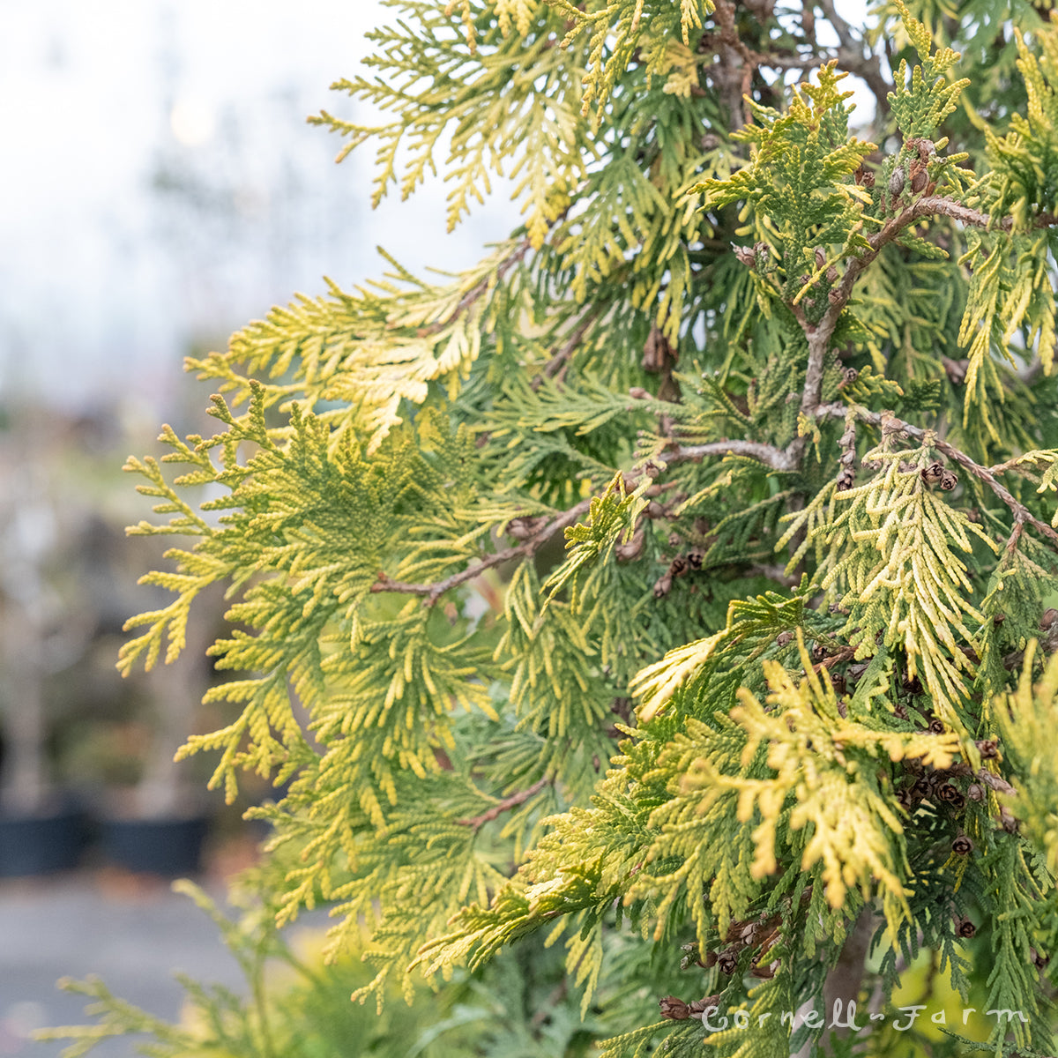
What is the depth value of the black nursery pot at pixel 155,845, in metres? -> 4.531
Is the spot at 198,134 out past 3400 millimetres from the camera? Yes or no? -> yes
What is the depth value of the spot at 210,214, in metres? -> 4.796
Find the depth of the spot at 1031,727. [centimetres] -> 149.1
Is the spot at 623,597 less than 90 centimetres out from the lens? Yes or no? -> no
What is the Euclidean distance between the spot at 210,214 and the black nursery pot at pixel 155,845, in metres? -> 2.187
